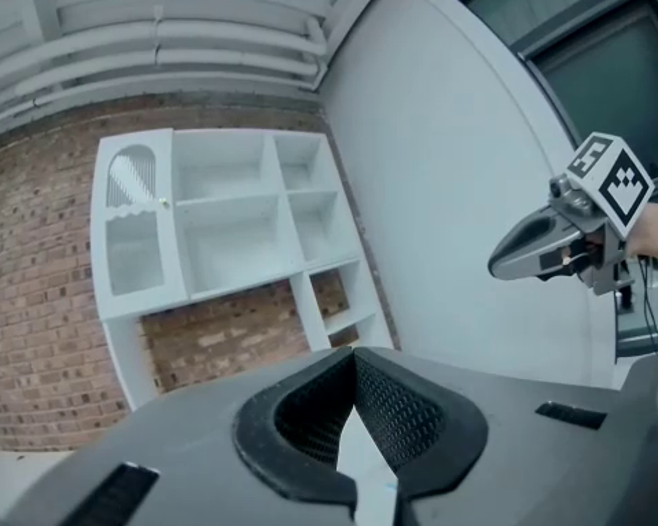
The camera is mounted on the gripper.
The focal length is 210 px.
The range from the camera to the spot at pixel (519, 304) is 64.8 cm.
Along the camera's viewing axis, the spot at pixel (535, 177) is 49.1 cm out.
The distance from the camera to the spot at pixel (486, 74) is 48.2 cm.
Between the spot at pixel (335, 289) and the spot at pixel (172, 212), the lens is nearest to the spot at pixel (172, 212).
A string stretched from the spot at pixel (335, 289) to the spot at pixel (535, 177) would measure 107.1 cm.
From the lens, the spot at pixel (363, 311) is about 95.4 cm away.
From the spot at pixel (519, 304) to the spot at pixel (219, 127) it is 178.5 cm.
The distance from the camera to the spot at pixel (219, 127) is 102.3 cm.
